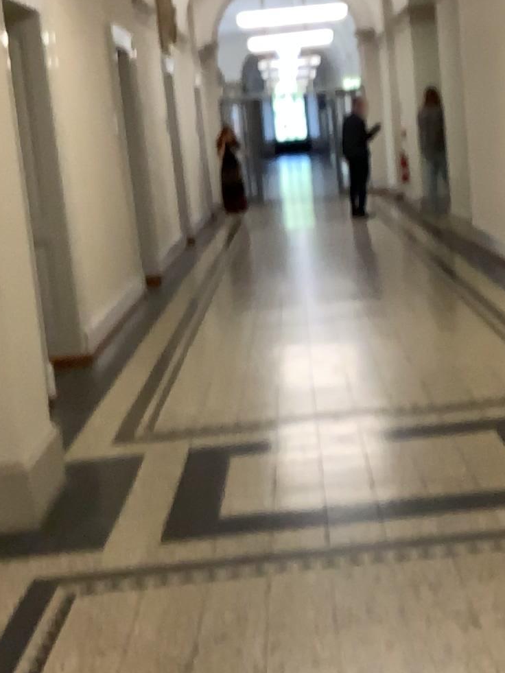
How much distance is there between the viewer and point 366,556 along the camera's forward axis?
3.73 metres

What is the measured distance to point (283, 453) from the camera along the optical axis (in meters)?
4.83

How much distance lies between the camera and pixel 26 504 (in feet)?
14.7

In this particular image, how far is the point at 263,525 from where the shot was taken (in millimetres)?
4101

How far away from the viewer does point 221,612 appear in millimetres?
3440

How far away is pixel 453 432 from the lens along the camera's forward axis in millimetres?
4895

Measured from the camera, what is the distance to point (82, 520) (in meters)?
4.41

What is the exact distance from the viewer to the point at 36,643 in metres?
3.36
